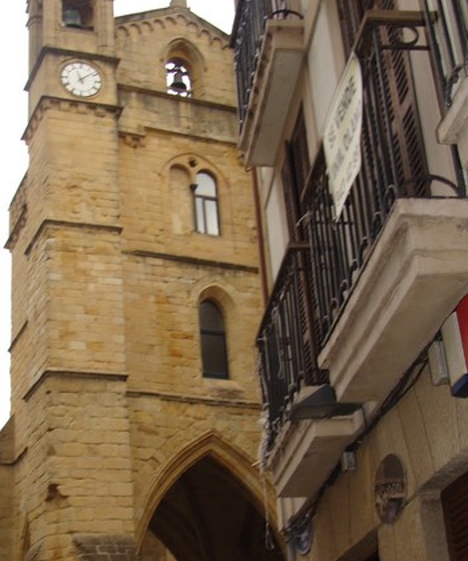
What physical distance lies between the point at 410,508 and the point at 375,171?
1779 mm

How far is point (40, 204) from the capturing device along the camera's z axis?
2050cm

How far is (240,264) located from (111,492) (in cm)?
650

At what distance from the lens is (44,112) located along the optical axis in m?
21.1

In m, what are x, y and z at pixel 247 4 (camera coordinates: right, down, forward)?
(0.11, -2.36, 9.04)

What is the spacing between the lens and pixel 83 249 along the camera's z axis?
65.4 feet

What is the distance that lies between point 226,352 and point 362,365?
1632cm

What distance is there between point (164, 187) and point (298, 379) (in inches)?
624

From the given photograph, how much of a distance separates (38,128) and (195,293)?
470 cm

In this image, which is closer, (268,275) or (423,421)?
(423,421)

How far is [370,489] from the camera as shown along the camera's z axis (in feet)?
20.1

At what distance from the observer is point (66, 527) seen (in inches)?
672

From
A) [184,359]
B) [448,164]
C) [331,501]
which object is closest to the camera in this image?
[448,164]

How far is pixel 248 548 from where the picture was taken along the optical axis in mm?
22263

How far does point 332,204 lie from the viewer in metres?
5.86

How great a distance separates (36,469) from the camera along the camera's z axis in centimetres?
1834

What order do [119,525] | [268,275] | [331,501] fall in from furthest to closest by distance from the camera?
[119,525] → [268,275] → [331,501]

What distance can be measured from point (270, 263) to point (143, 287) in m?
11.1

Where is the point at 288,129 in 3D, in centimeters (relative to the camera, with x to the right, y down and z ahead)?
(44, -123, 858)

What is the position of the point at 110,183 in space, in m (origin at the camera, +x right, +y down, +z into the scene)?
(-2.47, -1.94, 20.84)

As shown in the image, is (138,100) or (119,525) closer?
(119,525)

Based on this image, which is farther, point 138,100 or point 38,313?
point 138,100

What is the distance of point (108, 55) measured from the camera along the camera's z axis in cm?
2229
